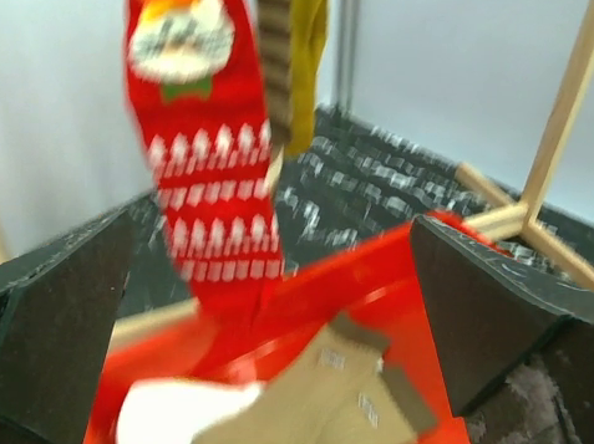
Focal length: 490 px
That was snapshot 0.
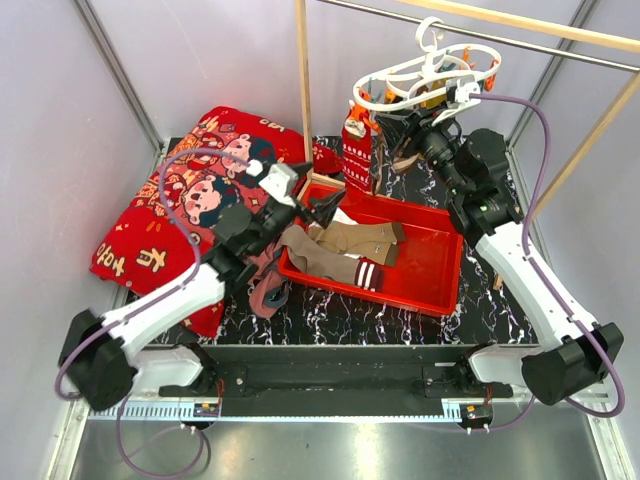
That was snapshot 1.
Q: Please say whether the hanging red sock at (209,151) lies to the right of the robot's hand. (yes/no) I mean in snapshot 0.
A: no
